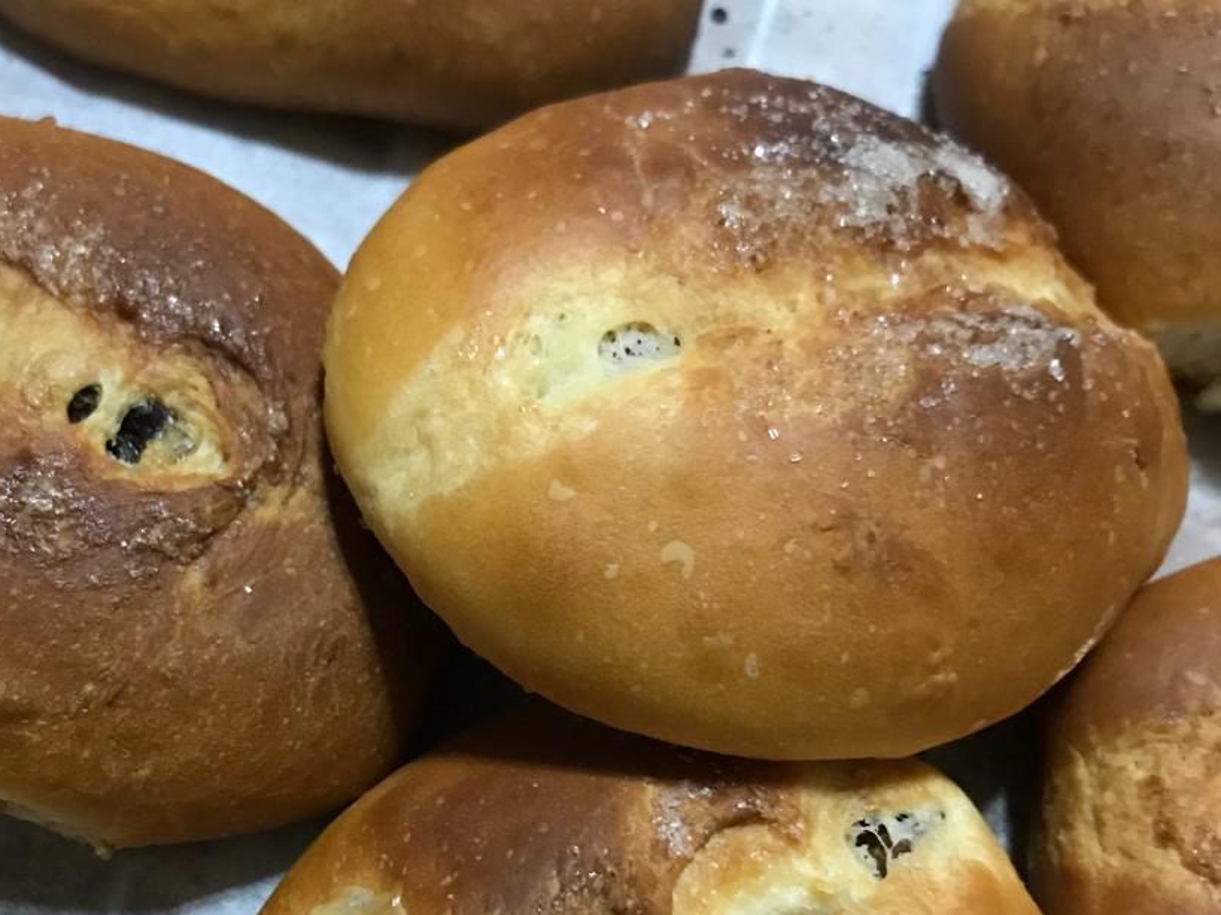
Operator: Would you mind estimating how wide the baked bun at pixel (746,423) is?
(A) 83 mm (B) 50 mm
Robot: (A)
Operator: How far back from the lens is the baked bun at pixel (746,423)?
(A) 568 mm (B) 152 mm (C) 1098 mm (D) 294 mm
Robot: (D)
